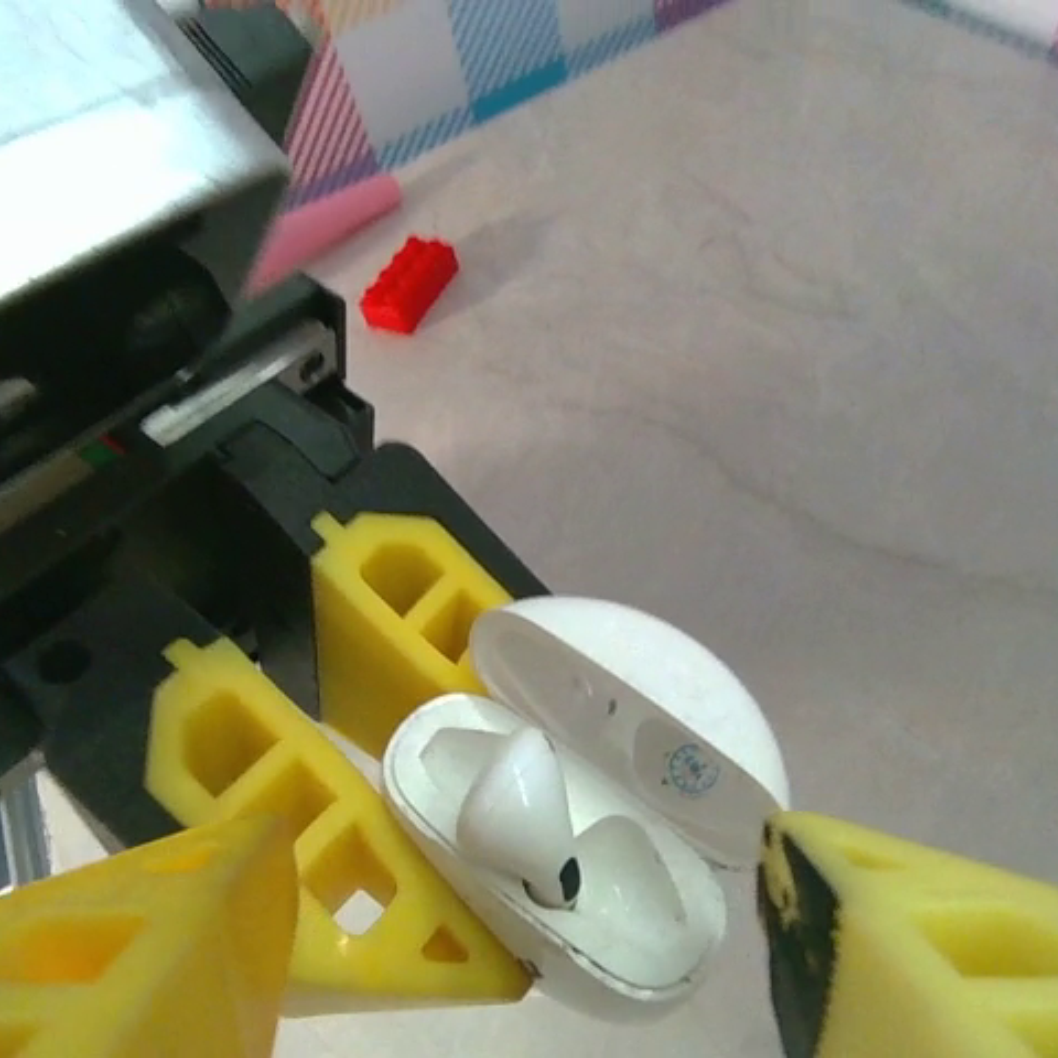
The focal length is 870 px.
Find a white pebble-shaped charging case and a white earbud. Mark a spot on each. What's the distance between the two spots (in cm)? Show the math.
White pebble-shaped charging case: at (666, 748), depth ≈ 10.5 cm
White earbud: at (514, 816), depth ≈ 9.9 cm
Offset in the image plane ≈ 1.9 cm
Depth offset = 10.5 - 9.9 = 0.6 cm
Distance = √(offset in the image plane² + depth offset²) = √(1.9² + 0.6²) = 2.0 cm
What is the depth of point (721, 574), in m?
0.384
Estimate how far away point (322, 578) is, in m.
0.121
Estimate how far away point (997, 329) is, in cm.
43.0
